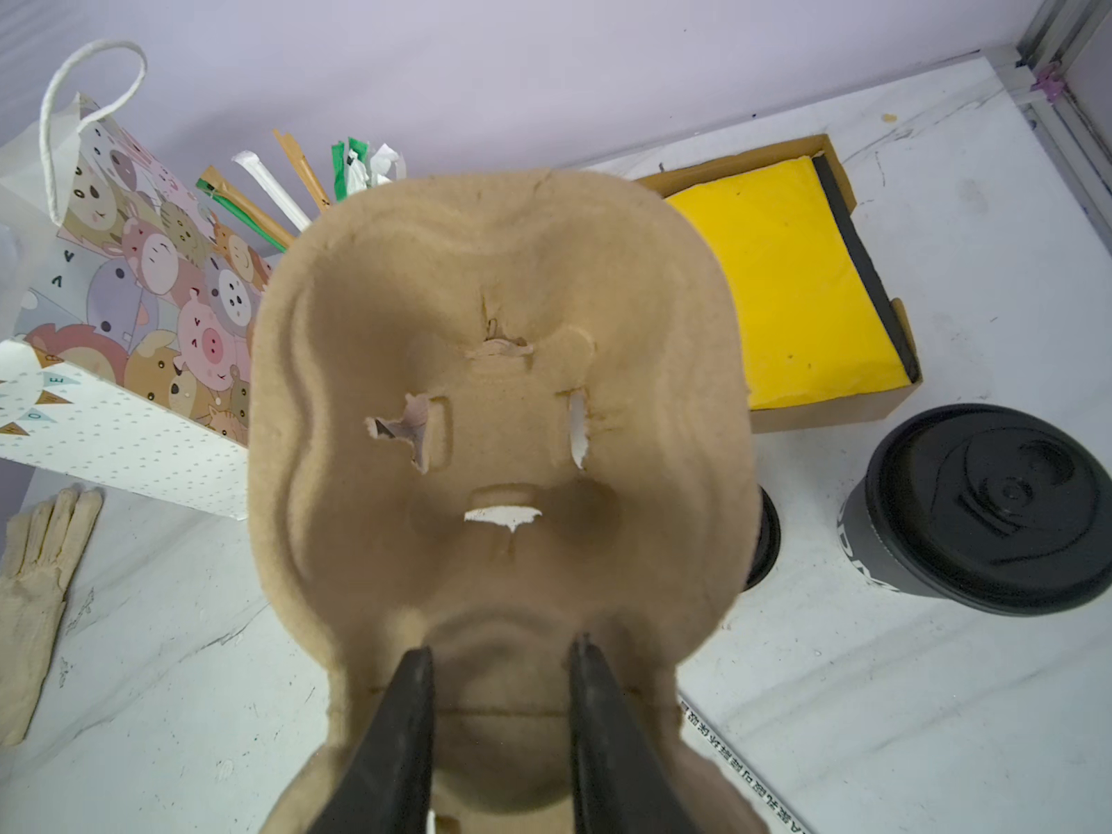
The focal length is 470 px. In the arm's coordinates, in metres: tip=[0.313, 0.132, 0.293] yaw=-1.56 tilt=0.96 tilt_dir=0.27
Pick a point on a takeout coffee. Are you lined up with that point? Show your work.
Takeout coffee: pixel (994, 507)
Where the gripper would land if it went straight down: (492, 670)
Error right in the picture ≈ 0.173 m
Error up in the picture ≈ 0.053 m
Picture right, in the arm's axes = (cos(yaw), sin(yaw)) = (cos(-1.56), sin(-1.56)) = (0.011, -1.000)
Picture up, in the arm's axes = (-sin(yaw), cos(yaw)) = (1.000, 0.011)
Move = error right × picture right + error up × picture up = 0.173 × (0.011, -1.000) + 0.053 × (1.000, 0.011) = (0.055, -0.172) m
Goal = tip + move = (0.313, 0.132) + (0.055, -0.172) = (0.368, -0.040) m
Length of the move = √(0.055² + (-0.172)²) = 0.181 m
Lined up (within 0.02 m)? 0.181 ≥ 0.02, so no
